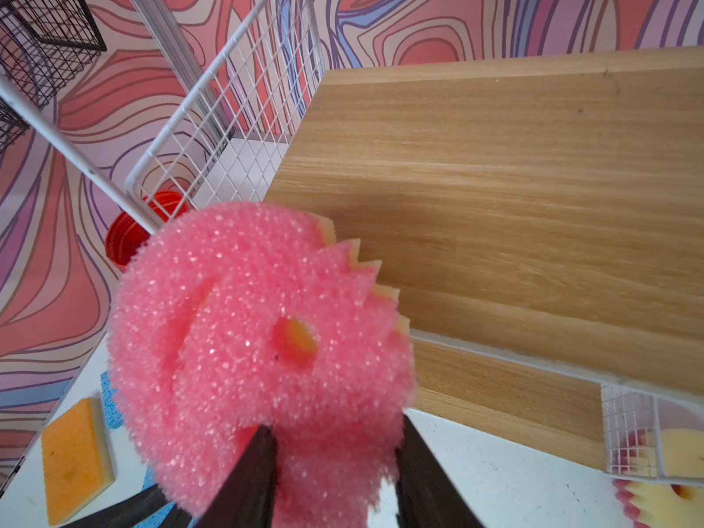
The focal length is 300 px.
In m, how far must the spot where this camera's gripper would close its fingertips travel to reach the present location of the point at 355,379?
0.028

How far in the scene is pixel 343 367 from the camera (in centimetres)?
7.9

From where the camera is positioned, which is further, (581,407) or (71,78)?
(71,78)

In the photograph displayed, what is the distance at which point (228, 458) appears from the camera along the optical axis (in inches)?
3.64

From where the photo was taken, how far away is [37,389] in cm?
42.6

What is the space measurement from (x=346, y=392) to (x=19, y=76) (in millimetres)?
553

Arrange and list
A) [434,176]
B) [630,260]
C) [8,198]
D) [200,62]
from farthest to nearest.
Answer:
[200,62]
[8,198]
[434,176]
[630,260]

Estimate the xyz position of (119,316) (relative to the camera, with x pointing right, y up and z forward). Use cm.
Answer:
(-7.7, -1.6, 9.3)

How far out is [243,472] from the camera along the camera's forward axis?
69mm

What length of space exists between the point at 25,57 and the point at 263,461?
0.545 metres

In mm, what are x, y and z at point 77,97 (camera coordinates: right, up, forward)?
(-410, 233, 409)

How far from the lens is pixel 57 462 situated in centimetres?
34.8

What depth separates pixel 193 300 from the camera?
0.292 feet

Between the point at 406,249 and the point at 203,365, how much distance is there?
0.103 metres

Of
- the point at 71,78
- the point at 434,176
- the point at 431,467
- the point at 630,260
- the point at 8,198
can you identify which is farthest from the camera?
the point at 71,78

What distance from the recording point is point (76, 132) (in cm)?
41.5

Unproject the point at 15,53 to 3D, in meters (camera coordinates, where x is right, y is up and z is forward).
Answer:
(-0.409, 0.241, 0.326)

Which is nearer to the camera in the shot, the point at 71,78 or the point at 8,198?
the point at 8,198

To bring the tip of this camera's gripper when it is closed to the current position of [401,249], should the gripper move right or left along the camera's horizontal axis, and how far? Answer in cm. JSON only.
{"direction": "right", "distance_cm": 3.2}

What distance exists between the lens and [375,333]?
0.077 meters

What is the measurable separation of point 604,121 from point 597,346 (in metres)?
0.121

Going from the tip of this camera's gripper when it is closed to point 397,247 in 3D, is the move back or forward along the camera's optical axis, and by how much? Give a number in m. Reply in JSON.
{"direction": "forward", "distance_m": 0.060}

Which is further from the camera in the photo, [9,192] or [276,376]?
[9,192]

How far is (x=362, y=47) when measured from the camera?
1.461 feet

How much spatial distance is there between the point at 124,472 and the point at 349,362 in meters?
0.455

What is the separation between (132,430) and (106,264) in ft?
1.744

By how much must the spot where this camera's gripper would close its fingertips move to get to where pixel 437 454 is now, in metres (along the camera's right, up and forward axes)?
(0.097, -0.139, 0.227)
